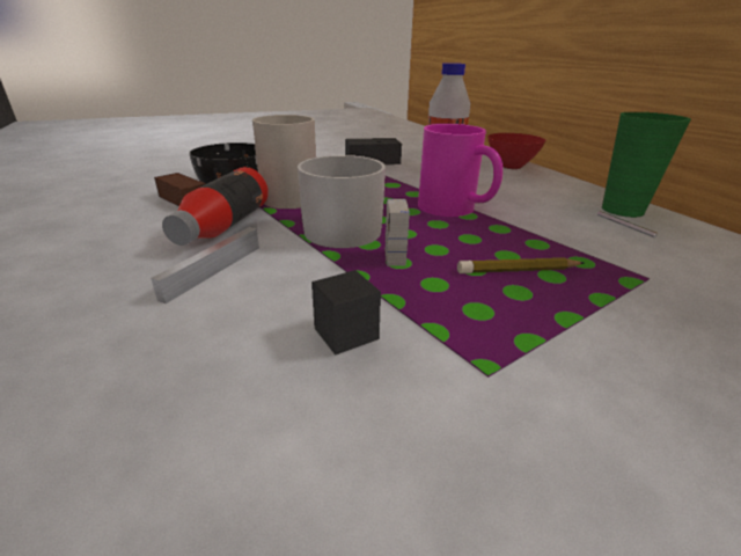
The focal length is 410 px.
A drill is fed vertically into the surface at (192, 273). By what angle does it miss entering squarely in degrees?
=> 90
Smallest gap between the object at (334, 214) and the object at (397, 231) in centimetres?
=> 2.1
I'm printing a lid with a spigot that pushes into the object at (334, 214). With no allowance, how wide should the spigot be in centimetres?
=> 8.1
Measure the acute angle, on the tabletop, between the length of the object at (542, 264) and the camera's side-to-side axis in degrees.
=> 6
